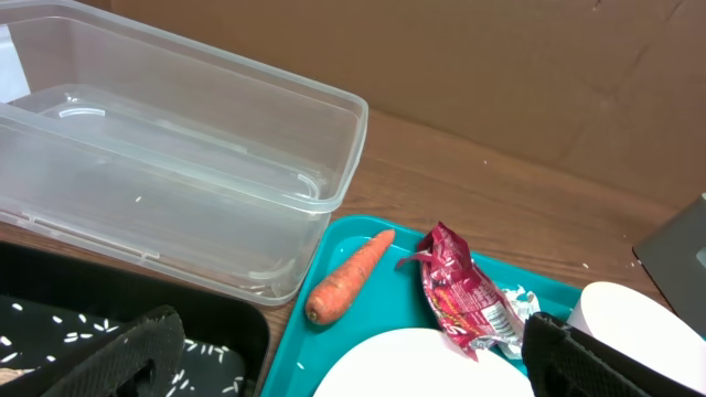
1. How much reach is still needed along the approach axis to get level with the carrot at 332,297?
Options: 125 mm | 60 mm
125 mm
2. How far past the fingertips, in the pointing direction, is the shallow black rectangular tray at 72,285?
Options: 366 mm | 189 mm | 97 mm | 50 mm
97 mm
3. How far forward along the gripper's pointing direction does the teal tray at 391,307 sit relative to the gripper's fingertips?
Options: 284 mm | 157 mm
157 mm
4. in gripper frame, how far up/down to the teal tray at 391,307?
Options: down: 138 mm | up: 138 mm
down: 138 mm
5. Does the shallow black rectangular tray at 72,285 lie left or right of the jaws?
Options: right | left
left
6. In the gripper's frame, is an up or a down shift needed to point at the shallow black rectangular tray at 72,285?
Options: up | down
down
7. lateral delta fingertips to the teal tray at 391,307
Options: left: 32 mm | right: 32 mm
right: 32 mm
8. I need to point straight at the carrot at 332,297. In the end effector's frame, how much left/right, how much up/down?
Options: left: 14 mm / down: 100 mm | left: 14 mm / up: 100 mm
left: 14 mm / down: 100 mm
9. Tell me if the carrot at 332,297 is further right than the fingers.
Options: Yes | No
No
